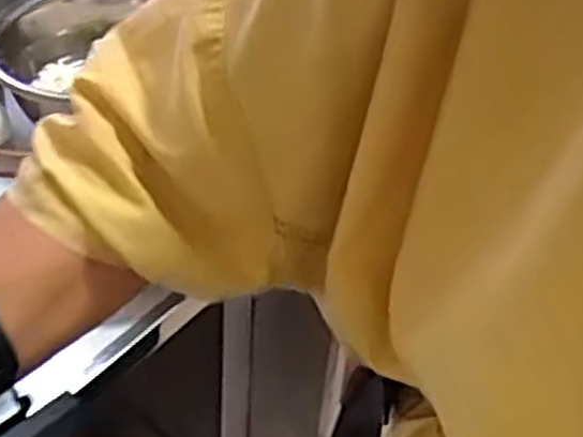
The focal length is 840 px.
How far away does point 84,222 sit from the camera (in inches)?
13.32

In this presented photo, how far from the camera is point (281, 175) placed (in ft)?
1.113

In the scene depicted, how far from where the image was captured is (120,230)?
0.348 metres

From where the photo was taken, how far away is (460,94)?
0.954 ft

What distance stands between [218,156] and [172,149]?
0.019 m

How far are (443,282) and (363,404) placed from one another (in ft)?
0.952

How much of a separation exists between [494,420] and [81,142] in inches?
7.75

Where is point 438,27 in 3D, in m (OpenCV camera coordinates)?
(0.047, -0.062, 0.289)

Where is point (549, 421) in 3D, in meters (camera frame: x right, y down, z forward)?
(0.082, 0.066, 0.282)

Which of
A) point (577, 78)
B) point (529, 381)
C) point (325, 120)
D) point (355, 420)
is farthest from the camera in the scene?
point (355, 420)

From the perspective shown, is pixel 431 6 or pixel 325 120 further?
pixel 325 120

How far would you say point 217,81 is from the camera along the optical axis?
13.19 inches

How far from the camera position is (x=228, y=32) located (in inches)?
12.92

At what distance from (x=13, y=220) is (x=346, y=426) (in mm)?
333

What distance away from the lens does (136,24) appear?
0.358 metres

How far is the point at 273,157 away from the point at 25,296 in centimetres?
11.6

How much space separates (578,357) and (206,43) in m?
0.175

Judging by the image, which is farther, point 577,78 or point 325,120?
point 325,120

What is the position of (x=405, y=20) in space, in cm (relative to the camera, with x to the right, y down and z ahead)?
(3.7, -6.5, 29.2)

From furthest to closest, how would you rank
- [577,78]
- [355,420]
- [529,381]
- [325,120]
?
[355,420], [325,120], [529,381], [577,78]

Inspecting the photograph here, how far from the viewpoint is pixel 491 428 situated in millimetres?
304

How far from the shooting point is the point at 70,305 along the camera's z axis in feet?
1.155

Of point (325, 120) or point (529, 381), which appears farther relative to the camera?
point (325, 120)
